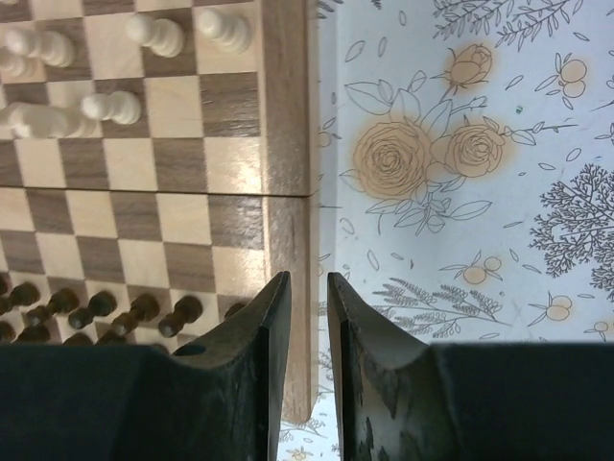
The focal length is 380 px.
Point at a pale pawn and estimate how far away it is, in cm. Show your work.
Pixel: (163, 36)
Edge pixels: (127, 25), (183, 44)
Apparent size = √((183 − 127)² + (44 − 25)²) = 59 px
Physical size ≈ 2.8 cm
Depth = focal length × physical size / apparent size = 380 × 2.8 / 59 = 18.0 cm
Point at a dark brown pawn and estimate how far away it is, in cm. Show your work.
Pixel: (144, 307)
Edge pixels: (118, 333), (154, 299)
Apparent size = √((154 − 118)² + (333 − 299)²) = 50 px
Physical size ≈ 2.9 cm
Depth = focal length × physical size / apparent size = 380 × 2.9 / 50 = 22.0 cm
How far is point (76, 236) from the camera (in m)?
0.228
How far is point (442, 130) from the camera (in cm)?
18.8
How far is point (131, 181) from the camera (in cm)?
20.8
